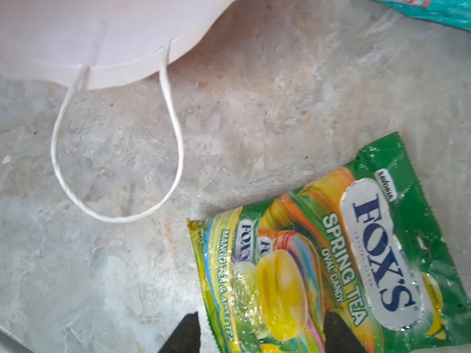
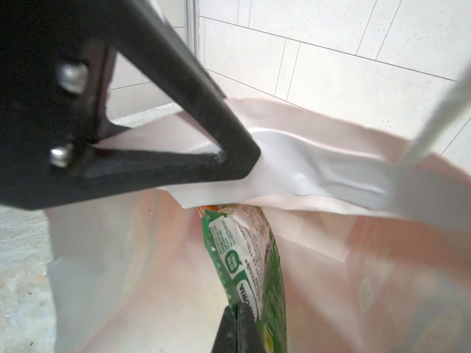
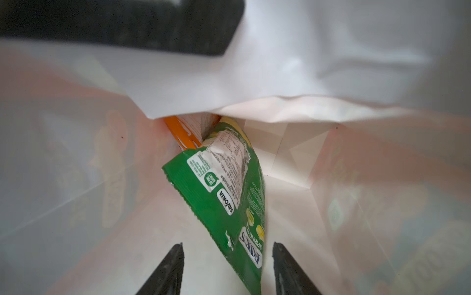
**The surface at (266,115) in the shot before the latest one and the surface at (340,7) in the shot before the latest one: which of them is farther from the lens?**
surface at (340,7) in the shot before the latest one

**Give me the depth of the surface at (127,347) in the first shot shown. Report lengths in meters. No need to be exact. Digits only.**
0.22

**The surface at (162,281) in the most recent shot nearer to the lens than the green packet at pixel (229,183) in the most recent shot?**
yes

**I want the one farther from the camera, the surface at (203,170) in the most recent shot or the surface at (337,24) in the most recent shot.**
surface at (203,170) in the most recent shot

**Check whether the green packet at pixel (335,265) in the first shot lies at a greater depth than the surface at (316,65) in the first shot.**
no

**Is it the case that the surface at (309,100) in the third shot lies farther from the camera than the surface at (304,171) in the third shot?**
no

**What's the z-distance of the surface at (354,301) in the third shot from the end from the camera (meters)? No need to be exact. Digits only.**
0.16

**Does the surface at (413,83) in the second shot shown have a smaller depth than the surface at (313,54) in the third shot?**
no

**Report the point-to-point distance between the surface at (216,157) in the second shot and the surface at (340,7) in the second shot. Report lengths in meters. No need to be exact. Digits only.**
0.49

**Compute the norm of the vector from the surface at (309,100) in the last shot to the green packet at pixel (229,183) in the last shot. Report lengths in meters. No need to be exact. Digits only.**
0.08

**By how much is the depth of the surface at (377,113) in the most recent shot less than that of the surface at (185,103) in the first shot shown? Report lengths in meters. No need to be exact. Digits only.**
0.17

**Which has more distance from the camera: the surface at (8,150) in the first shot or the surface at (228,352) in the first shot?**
surface at (8,150) in the first shot

